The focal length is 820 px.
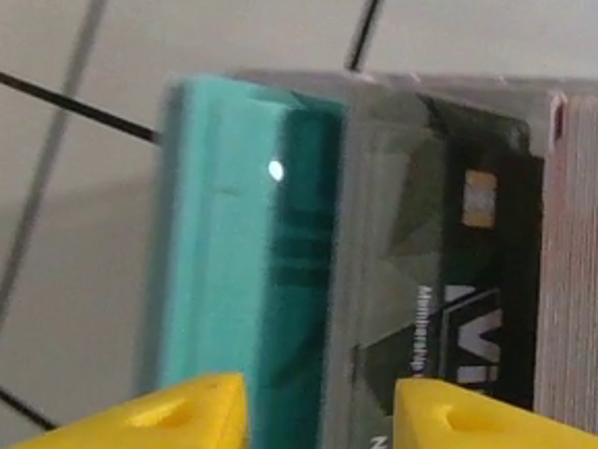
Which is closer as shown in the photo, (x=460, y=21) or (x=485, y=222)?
(x=485, y=222)

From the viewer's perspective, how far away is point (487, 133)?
162mm

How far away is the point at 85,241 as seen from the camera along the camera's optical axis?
269 mm

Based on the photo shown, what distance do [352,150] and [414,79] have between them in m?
0.019

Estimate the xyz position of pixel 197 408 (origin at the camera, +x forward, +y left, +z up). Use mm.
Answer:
(85, 10, -18)

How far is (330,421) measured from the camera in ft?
0.504

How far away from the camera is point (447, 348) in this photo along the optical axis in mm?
162

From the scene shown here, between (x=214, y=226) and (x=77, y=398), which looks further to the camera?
(x=77, y=398)

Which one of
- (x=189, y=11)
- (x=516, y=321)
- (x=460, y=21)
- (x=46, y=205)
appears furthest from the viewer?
(x=46, y=205)

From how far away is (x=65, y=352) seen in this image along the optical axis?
0.271 metres

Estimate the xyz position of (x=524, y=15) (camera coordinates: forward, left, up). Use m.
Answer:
(0.204, -0.058, 0.053)

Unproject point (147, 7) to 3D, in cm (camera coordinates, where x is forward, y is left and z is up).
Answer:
(26.2, 4.9, 7.1)

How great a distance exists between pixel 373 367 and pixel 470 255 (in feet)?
0.100

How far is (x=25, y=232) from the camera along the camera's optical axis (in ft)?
0.927

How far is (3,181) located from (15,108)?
0.085 feet

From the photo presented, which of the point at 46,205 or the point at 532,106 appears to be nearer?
the point at 532,106

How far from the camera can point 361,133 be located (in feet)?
0.504

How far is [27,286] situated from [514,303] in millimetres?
175

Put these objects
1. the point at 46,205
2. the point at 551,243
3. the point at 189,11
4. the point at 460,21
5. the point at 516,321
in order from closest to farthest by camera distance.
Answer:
the point at 551,243, the point at 516,321, the point at 460,21, the point at 189,11, the point at 46,205

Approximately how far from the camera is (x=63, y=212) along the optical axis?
0.275m

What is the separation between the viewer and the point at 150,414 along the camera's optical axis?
0.083 meters

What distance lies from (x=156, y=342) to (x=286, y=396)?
28 mm

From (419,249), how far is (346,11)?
9.7 centimetres
